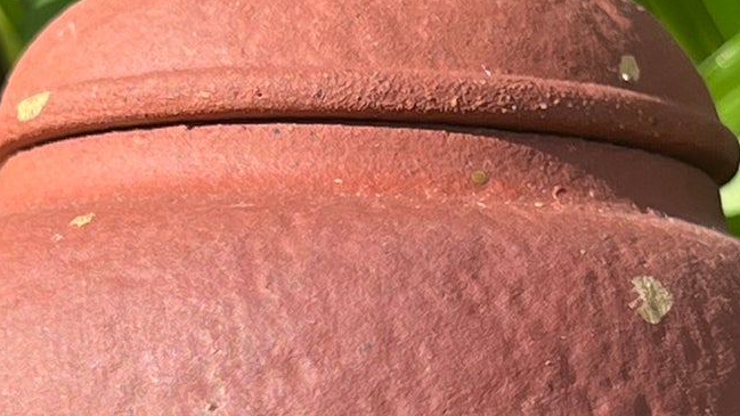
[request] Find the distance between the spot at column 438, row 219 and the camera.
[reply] 175 millimeters
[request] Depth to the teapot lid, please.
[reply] 182 millimeters
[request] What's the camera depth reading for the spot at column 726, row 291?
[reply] 178 millimeters
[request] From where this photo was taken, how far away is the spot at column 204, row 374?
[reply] 170 millimeters
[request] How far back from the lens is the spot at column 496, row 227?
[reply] 175 millimeters
